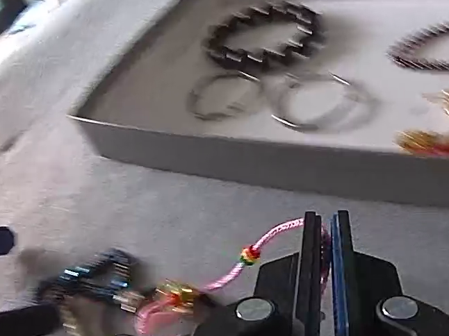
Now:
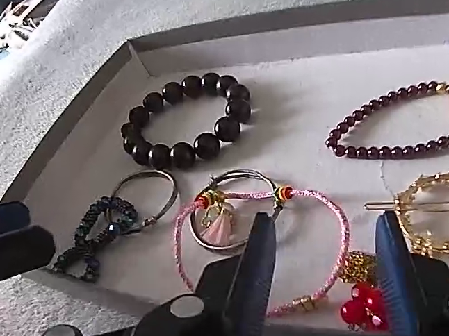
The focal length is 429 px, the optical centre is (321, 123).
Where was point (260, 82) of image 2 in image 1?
[328, 12]
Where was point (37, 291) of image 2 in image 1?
[114, 168]
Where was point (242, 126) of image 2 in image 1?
[313, 44]
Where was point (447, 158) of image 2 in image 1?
out of view
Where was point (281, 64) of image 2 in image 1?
[347, 1]
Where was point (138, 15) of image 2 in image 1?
out of view
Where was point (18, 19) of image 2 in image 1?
out of view
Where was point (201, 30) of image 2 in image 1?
out of view
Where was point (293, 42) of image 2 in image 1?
out of view
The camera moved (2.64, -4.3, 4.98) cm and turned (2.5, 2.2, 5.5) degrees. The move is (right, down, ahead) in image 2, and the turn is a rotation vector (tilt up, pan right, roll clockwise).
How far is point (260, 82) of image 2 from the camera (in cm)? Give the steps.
Same point in image 1: (328, 12)
Lens distortion: small
Corrected for the turn = (328, 12) rotated by (-2.5, -2.2, -5.5) degrees = (302, 32)
Disparity in y = 32 - 82 = -50 px
Pixels from centre = 32 - 123 = -91 px
Depth = (focal length × move down - pixels from centre × move ahead) / disparity = (429 × (-4.3) - (-91) × 4.98) / (-50) = (-1844.7 - (-453.18)) / (-50) = -1391.52 / (-50) = 27.8 cm
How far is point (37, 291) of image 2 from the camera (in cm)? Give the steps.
Same point in image 1: (114, 168)
Lens distortion: too large to triangulate
Depth by eye ≈ 18.6 cm
